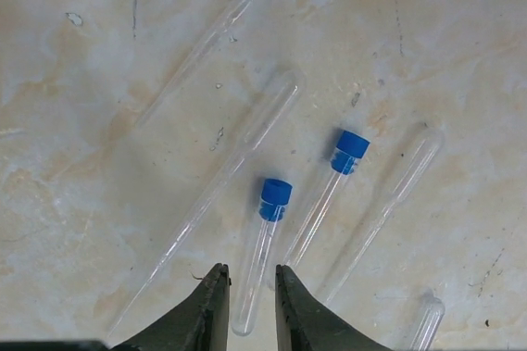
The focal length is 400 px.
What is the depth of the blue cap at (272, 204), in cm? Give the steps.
True size ≈ 1.9 cm
Edges: (269, 221), (279, 179)
Size in the image = sqrt((279 - 269)^2 + (221 - 179)^2) = 43 px
Depth = focal length * true size / size in the image = 400 * 1.9 / 43 = 17.7 cm
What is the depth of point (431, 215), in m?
0.204
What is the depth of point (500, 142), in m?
0.193
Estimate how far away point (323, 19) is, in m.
0.159
